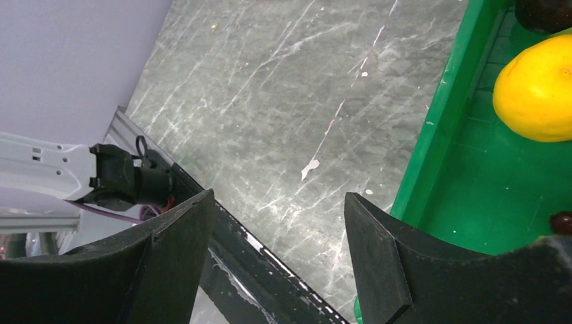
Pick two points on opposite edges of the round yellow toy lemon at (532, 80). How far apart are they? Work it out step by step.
Physical span ≈ 7.0 cm
Edges: (532, 46), (532, 140)
Apparent span = 140 - 46 = 94 px
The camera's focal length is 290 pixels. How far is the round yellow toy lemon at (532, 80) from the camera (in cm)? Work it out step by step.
Distance = focal length · physical span / apparent span = 290 · 7.0 / 94 = 21.6 cm
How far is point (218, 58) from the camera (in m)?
0.516
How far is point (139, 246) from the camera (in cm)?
7.7
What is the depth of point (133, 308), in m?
0.071
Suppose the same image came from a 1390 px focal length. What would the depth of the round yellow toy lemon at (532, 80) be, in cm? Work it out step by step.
Distance = focal length · physical span / apparent span = 1390 · 7.0 / 94 = 103.5 cm
